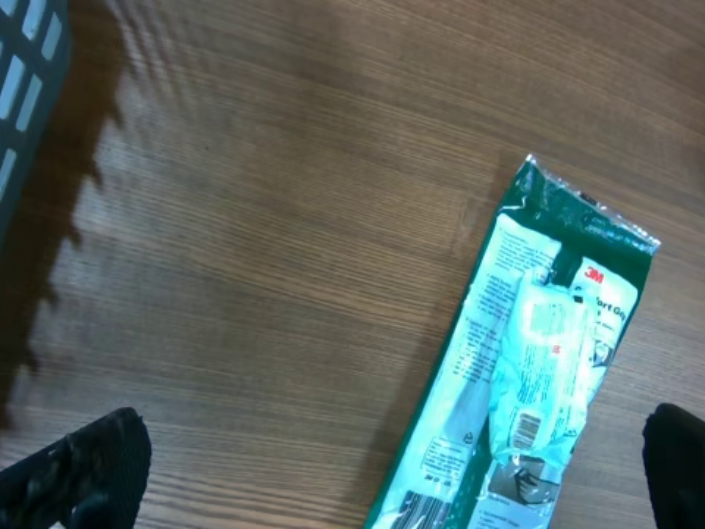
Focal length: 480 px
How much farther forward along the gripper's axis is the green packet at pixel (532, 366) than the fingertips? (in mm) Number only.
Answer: 172
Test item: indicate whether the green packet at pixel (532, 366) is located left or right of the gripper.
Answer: right
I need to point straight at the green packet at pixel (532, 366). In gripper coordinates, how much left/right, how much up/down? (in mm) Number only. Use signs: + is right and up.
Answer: 86, -118
